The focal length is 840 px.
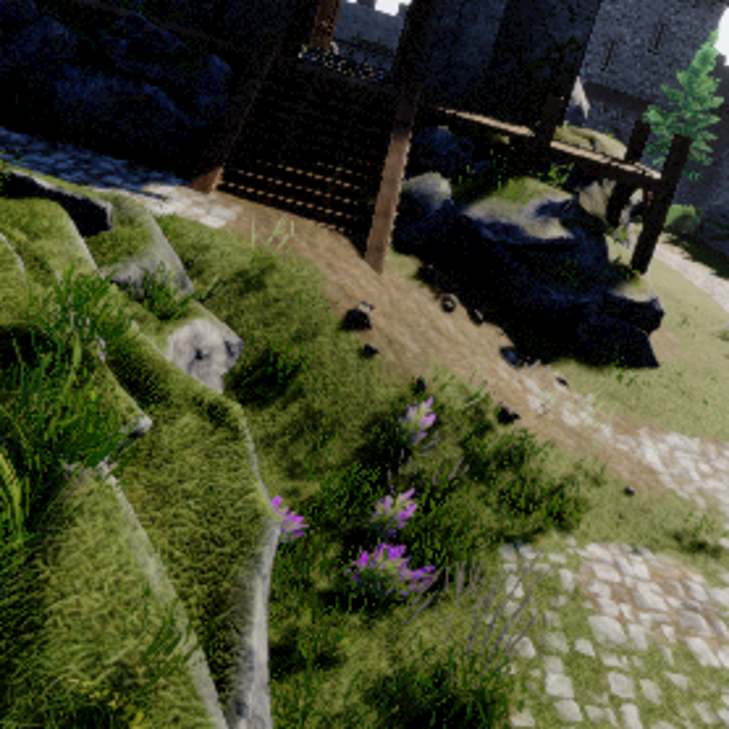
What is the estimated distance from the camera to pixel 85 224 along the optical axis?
33.0 feet

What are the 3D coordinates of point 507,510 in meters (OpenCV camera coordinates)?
(1.87, 1.78, 10.90)

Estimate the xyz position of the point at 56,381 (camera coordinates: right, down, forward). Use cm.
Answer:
(-212, 6, 633)

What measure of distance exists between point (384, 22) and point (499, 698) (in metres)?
53.1

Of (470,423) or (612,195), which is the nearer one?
(470,423)

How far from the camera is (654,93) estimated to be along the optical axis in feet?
171

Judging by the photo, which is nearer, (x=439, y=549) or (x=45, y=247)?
(x=45, y=247)

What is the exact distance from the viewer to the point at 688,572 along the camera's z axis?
10606 mm

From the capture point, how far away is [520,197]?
15764mm

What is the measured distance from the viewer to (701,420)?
15.8m

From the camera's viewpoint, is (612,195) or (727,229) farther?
(727,229)

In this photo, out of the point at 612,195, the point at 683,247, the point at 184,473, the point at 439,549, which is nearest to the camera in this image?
the point at 184,473

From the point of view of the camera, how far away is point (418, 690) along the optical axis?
26.1 ft

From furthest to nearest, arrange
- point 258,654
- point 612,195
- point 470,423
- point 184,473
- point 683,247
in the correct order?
point 683,247
point 612,195
point 470,423
point 184,473
point 258,654

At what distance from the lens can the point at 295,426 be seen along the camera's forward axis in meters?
10.6

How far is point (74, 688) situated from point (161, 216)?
7.27m

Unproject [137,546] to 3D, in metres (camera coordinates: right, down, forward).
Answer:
(-1.40, 1.10, 5.84)

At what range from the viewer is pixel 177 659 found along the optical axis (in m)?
5.33

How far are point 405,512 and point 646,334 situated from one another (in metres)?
10.4

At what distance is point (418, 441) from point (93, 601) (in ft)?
20.3

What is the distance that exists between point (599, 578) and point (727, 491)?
4.40m

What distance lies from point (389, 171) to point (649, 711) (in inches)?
392

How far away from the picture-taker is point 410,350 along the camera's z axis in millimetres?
12403
